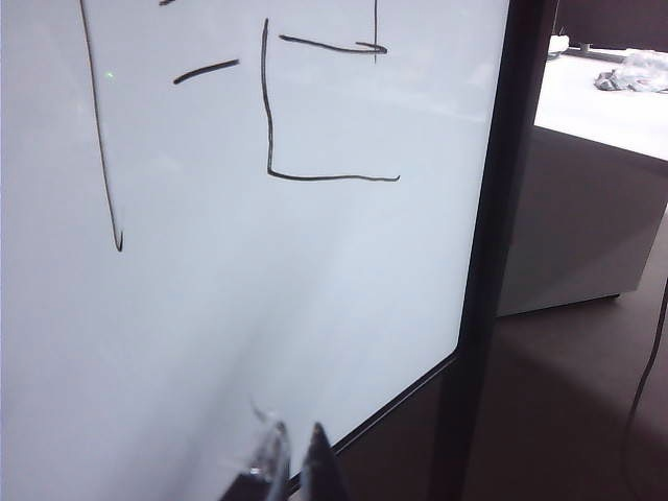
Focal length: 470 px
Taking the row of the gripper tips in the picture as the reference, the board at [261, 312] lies above it.
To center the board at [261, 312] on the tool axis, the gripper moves 39 millimeters left and 82 millimeters down.
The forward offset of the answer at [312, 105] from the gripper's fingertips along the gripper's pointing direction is 179 millimeters.
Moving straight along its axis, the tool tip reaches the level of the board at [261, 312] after 154 millimeters.
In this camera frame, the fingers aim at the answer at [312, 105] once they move up.
